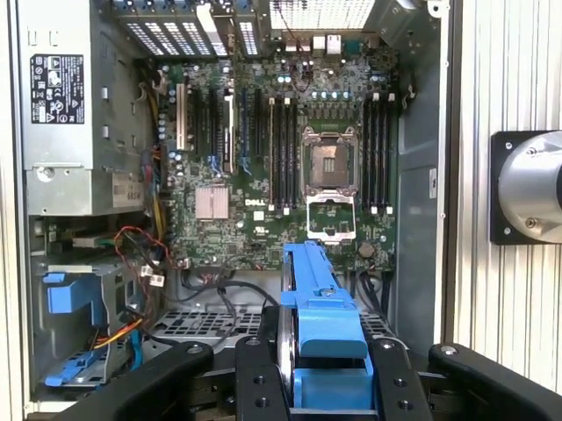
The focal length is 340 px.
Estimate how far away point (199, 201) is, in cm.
46.3
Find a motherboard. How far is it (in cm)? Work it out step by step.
Position in the image: (279, 142)
Endpoints: (162, 158), (395, 159)
Apparent size = √((395 - 162)² + (159 - 158)²) = 233 px
Real size ≈ 31.3 cm
Depth = focal length × real size / apparent size = 340 × 31.3 / 233 = 45.7 cm
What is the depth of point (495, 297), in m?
0.494
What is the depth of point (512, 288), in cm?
49.3
